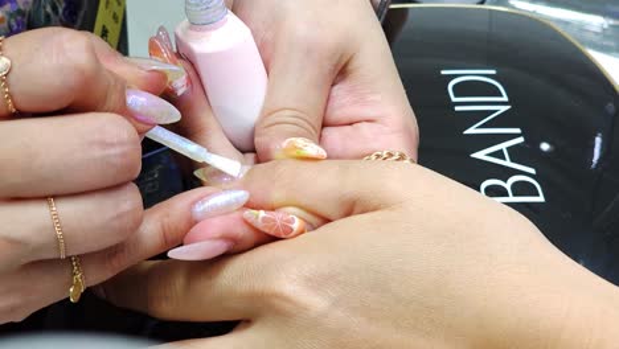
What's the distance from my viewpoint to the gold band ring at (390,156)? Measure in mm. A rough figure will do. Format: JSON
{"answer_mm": 362}
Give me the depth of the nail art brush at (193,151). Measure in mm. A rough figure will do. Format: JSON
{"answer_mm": 342}
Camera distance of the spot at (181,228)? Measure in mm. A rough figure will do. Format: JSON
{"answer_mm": 319}
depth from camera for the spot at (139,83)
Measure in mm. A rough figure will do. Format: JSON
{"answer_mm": 312}
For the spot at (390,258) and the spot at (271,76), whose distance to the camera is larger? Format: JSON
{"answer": "spot at (271,76)"}
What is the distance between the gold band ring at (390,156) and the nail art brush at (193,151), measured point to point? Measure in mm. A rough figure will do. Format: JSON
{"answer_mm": 69}
